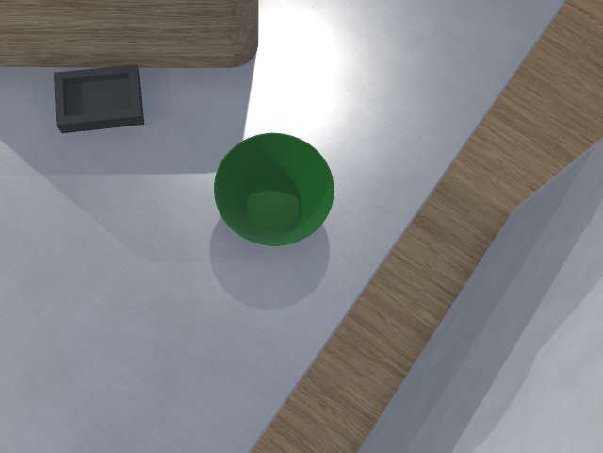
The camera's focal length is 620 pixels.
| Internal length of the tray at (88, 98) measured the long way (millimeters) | 64 |
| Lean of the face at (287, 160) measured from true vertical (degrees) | 29 |
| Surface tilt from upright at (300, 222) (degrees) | 30 |
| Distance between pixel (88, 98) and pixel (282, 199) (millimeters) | 219 |
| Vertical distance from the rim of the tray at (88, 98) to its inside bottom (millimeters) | 10 |
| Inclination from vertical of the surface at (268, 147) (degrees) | 27 |
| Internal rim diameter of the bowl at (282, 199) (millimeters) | 105 |
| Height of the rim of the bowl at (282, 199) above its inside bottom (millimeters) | 51 |
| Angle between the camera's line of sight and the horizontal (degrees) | 73 |
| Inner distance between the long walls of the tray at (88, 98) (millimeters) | 41 |
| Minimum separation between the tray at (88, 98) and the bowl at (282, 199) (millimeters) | 107 |
